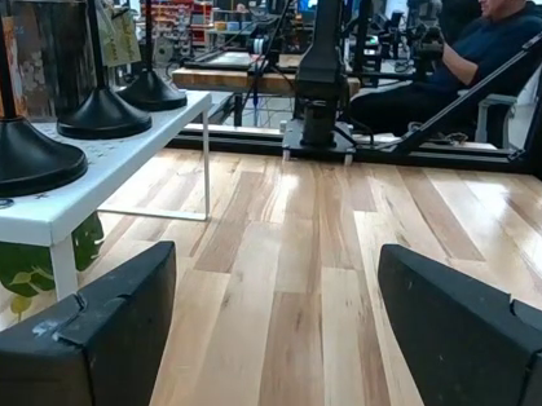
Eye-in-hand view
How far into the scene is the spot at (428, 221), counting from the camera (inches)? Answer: Roughly 22.2 in.
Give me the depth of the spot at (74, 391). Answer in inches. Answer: Roughly 2.1 in.
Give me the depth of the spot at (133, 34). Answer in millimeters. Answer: Roughly 413 mm.
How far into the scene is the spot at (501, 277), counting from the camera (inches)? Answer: Roughly 17.9 in.
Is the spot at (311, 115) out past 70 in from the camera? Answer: No.
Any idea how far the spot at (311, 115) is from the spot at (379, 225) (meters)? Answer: Roughly 0.277 m.
